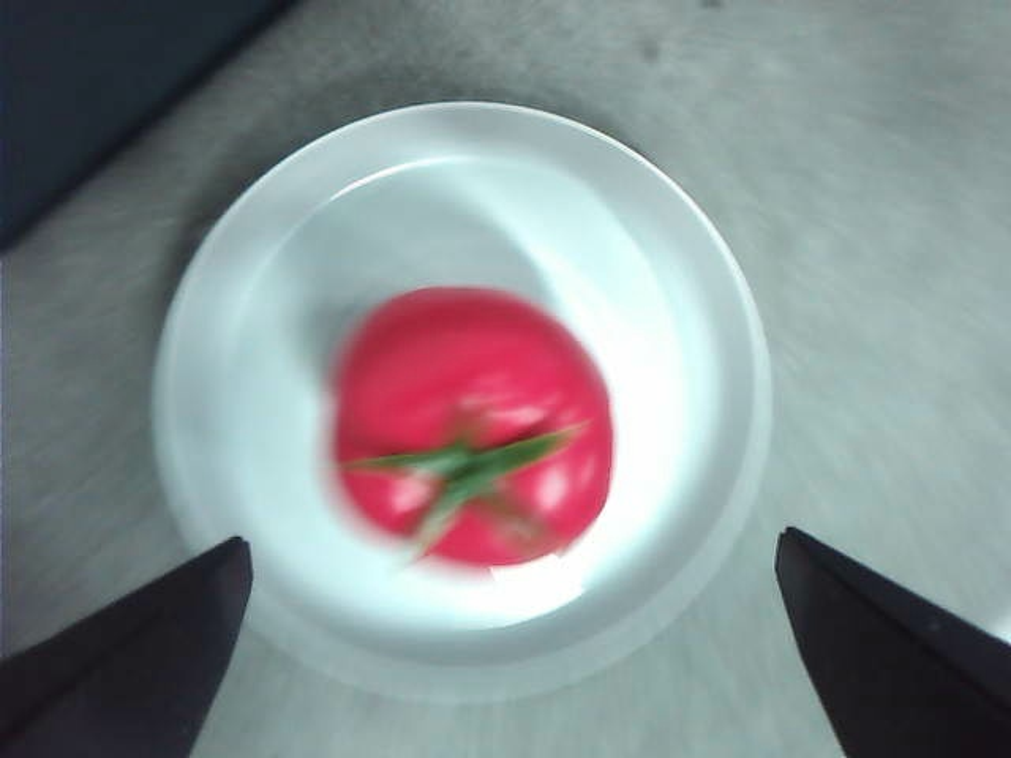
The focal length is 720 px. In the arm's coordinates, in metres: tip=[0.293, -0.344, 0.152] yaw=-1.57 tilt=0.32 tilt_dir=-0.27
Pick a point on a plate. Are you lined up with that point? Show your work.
Plate: pixel (695, 285)
Going straight down, the gripper lands at: (502, 488)
Gap right in the picture ≈ 0.068 m
Gap up in the picture ≈ 0.055 m
Picture right, in the arm's axes = (cos(yaw), sin(yaw)) = (cos(-1.57), sin(-1.57)) = (0.001, -1.000)
Picture up, in the arm's axes = (-sin(yaw), cos(yaw)) = (1.000, 0.001)
Move = gap right × picture right + gap up × picture up = 0.068 × (0.001, -1.000) + 0.055 × (1.000, 0.001) = (0.055, -0.068) m
Goal = tip + move = (0.293, -0.344) + (0.055, -0.068) = (0.348, -0.412) m
Distance to move = √(0.055² + (-0.068)²) = 0.087 m
Lined up (within 0.02 m)? 0.087 ≥ 0.02, so no
